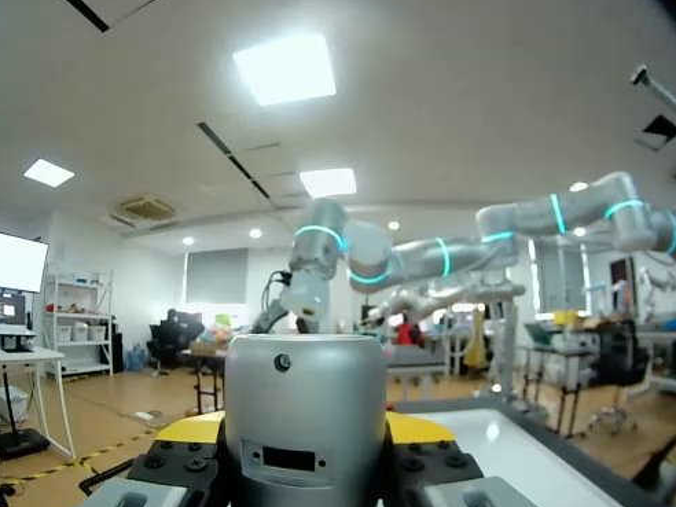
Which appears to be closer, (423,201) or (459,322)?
(423,201)

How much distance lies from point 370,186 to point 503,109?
196.9 centimetres

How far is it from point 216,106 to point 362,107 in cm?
117.2

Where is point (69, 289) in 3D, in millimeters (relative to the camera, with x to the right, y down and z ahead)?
(-4244, 404, 3142)

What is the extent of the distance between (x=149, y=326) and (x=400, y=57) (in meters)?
5.787

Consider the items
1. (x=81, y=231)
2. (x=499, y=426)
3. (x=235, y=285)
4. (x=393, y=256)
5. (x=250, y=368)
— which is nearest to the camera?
(x=250, y=368)

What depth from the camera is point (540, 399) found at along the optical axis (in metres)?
2.335

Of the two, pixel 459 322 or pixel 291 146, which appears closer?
pixel 291 146

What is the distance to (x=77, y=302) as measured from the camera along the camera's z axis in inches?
128.12

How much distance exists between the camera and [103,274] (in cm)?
381.1

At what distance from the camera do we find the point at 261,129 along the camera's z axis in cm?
240.5

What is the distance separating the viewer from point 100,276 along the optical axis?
3.758 m

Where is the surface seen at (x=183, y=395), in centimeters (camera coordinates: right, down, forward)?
(-195.2, 176.5, 299.8)

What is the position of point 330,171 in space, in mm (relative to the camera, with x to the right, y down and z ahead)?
(-72, -930, 3191)

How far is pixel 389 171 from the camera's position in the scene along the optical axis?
3245 millimetres

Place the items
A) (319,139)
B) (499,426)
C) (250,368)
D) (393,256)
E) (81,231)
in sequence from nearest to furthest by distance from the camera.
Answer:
(250,368)
(499,426)
(393,256)
(319,139)
(81,231)

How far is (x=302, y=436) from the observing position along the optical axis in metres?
0.065

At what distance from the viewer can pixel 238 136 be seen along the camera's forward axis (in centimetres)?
244.2

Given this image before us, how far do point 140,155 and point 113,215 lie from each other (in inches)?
75.18

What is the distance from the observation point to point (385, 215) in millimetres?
4300

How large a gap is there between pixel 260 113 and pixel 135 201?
2474mm

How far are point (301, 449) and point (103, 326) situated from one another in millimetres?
5207

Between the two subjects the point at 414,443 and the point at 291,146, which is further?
the point at 291,146
